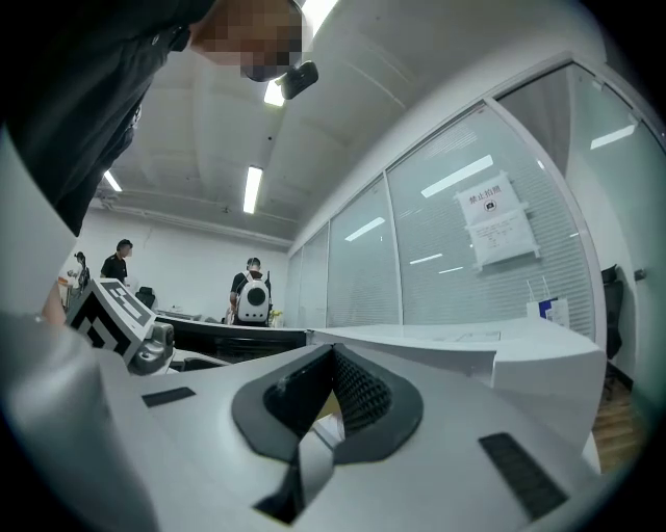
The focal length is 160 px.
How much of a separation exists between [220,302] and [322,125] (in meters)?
3.859

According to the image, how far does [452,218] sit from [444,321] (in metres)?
0.601

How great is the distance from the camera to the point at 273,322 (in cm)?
229.9

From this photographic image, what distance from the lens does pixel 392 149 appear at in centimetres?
131.6

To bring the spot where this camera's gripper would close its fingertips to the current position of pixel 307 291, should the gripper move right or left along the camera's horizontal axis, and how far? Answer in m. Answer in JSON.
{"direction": "left", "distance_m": 0.426}

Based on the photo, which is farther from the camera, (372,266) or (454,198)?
(372,266)

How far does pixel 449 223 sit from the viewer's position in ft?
2.655

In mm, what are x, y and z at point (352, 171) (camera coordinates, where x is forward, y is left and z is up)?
(1920, -238, 1277)

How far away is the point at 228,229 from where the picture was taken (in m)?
3.076

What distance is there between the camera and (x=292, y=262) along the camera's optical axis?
11.789ft

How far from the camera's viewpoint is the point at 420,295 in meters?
0.907

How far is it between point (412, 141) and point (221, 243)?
4.036 metres

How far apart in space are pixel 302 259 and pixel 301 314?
1.044 meters

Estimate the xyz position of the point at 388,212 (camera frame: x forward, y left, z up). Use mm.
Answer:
(1268, -463, 467)

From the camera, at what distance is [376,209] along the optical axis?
141.4 cm

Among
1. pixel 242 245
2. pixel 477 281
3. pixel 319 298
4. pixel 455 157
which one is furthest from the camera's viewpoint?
pixel 242 245

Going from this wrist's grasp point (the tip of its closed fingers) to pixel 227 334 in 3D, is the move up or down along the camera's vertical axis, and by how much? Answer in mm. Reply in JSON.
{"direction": "down", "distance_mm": 80}

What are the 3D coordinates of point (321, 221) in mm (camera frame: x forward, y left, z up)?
(2503, 218, 737)

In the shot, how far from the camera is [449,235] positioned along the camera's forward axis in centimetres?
80.4

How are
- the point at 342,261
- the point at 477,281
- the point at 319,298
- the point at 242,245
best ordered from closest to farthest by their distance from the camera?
the point at 477,281 → the point at 342,261 → the point at 319,298 → the point at 242,245

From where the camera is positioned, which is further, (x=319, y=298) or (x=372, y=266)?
(x=319, y=298)

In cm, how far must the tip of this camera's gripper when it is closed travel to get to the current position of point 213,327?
28.0

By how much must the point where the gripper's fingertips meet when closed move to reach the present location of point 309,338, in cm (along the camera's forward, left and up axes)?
(22.1, 4.8, -10.4)

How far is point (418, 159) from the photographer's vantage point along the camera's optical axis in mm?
1040

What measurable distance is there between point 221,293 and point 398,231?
362.2 centimetres

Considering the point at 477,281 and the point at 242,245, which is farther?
the point at 242,245

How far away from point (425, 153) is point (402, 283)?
1.048 meters
